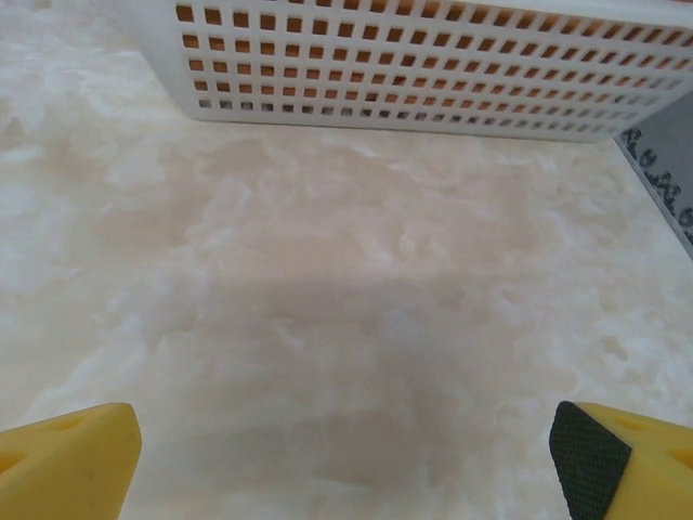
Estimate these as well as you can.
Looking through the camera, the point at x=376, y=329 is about 19.3 centimeters away.
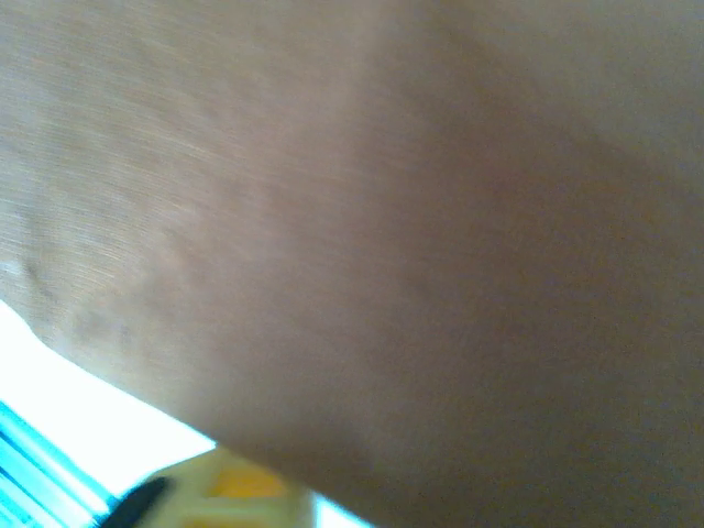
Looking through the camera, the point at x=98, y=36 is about 11.1 centimeters away.
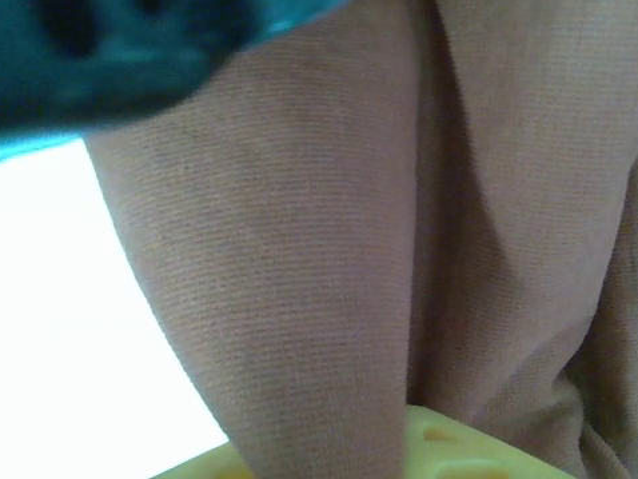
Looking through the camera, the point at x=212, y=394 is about 6.5 centimeters away.
